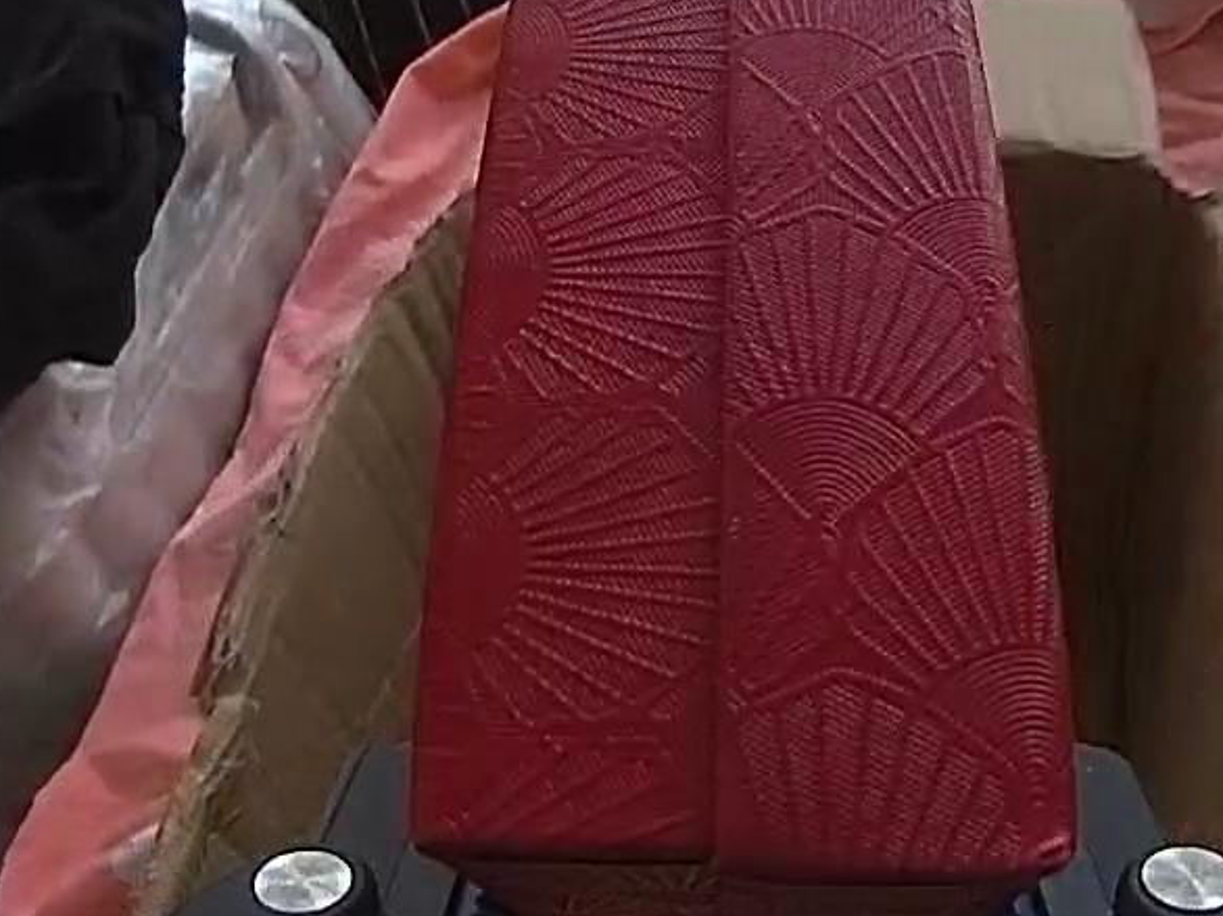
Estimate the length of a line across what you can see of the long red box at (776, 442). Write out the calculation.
Actual size ≈ 3.2 cm
Endpoints: (443, 442), (1040, 442)
Size in pixels = 1040 − 443 = 597 px
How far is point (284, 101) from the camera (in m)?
0.481
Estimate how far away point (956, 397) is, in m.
0.068
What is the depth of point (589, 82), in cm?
8.3
